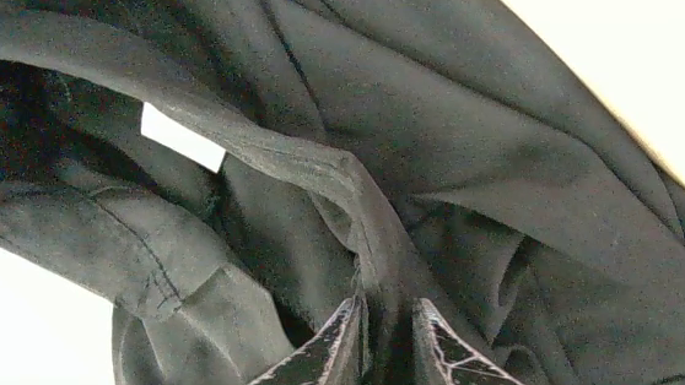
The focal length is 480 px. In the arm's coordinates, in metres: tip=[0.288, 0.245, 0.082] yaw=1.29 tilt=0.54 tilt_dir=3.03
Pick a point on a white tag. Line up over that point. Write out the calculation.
White tag: pixel (160, 129)
Where the gripper would land: (386, 314)
Gap right in the picture ~ -0.090 m
Gap up in the picture ~ 0.052 m
Picture right, in the arm's axes = (cos(yaw), sin(yaw)) = (cos(1.29), sin(1.29)) = (0.277, 0.961)
Picture up, in the arm's axes = (-sin(yaw), cos(yaw)) = (-0.961, 0.277)
Move = gap right * picture right + gap up * picture up = -0.090 * (0.277, 0.961) + 0.052 * (-0.961, 0.277) = (-0.075, -0.072) m
New position = tip + move = (0.288, 0.245) + (-0.075, -0.072) = (0.213, 0.173) m
Distance to move = sqrt((-0.075)**2 + (-0.072)**2) = 0.104 m
Lined up to begin with (within 0.02 m)? 0.104 >= 0.02, so no
